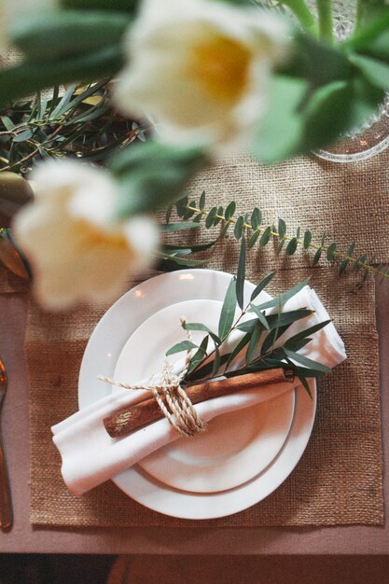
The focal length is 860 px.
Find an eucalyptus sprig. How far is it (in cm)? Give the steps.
Position in the image: (259, 238)
Endpoints: (166, 217), (386, 266)
Size in the image = sqrt((386 - 166)^2 + (266 - 217)^2) = 225 px
Real size: about 25.2 cm
Distance = focal length * real size / size in the image = 860 * 25.2 / 225 = 96.3 cm
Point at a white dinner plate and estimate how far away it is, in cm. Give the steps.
Position in the image: (106, 364)
Endpoints: (129, 291), (241, 509)
Size in the image = sqrt((241 - 129)^2 + (509 - 291)^2) = 245 px
Real size: about 26.8 cm
Distance = focal length * real size / size in the image = 860 * 26.8 / 245 = 94.1 cm
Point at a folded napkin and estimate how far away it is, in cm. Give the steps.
Position in the image: (130, 449)
Endpoints: (62, 465), (334, 328)
Size in the image = sqrt((334 - 62)^2 + (465 - 328)^2) = 305 px
Real size: about 32.3 cm
Distance = focal length * real size / size in the image = 860 * 32.3 / 305 = 91.1 cm
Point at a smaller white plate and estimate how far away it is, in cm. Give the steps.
Position in the image: (225, 432)
Endpoints: (150, 316), (243, 482)
Size in the image = sqrt((243 - 150)^2 + (482 - 316)^2) = 190 px
Real size: about 20.3 cm
Distance = focal length * real size / size in the image = 860 * 20.3 / 190 = 91.9 cm
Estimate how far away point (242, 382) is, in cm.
89.8
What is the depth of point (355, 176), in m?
0.963
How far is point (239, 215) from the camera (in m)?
0.991
